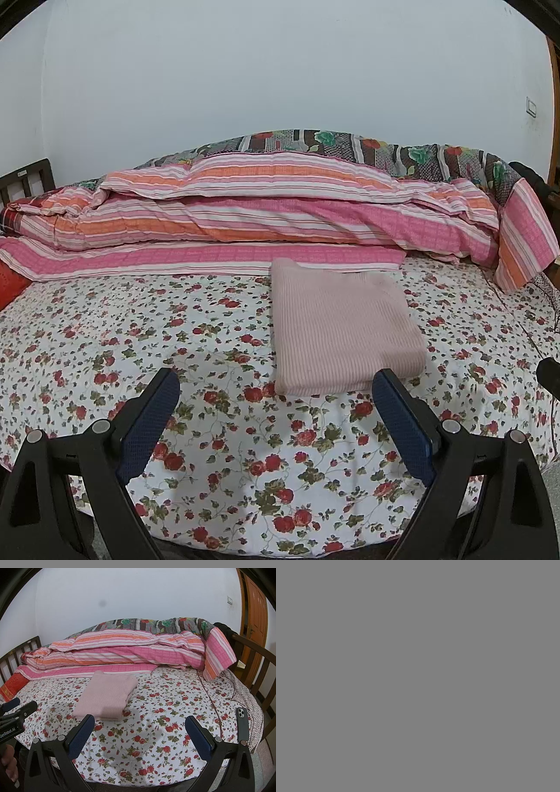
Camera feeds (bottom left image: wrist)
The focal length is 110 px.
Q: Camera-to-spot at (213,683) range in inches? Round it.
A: 19 in
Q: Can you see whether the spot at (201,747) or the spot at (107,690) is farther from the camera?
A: the spot at (107,690)
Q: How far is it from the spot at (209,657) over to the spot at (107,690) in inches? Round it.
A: 21 in
